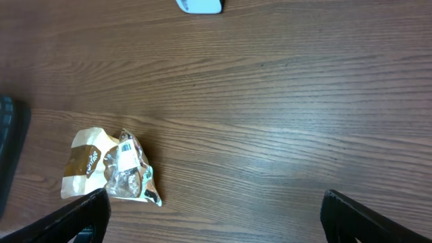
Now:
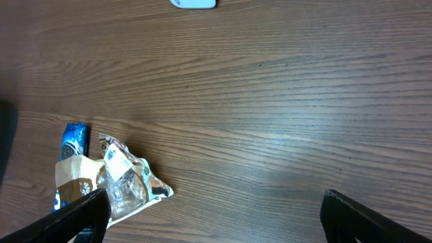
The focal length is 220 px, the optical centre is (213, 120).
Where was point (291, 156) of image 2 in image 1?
[291, 147]
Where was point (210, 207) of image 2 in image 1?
[215, 196]
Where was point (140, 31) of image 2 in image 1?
[150, 34]
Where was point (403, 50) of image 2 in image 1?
[391, 52]
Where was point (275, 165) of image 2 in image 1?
[276, 156]
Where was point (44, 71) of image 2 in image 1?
[57, 71]
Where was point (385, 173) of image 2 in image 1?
[375, 162]
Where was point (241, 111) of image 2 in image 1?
[245, 107]
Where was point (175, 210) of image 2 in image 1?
[181, 200]
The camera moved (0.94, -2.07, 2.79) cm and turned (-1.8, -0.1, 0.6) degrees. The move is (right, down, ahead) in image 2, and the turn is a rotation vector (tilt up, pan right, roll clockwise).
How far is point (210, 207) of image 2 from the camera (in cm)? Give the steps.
In image 1: (215, 196)
Lens distortion: small
Without the rotation = (215, 196) rotated by (1.8, 0.1, -0.6) degrees = (216, 188)
Parallax in y = 188 - 207 = -19 px
Pixels from centre = 188 - 120 = 68 px
Depth = (focal length * move down - pixels from centre * move ahead) / parallax = (220 * (-2.07) - 68 * 2.79) / (-19) = (-455.4 - 189.72) / (-19) = -645.12 / (-19) = 34.0 cm
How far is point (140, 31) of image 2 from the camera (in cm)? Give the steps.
In image 1: (150, 34)
Lens distortion: small
Without the rotation = (150, 34) rotated by (1.8, 0.1, -0.6) degrees = (149, 27)
Parallax in x = 149 - 140 = 9 px, too small to triangulate
Depth: about 43.6 cm
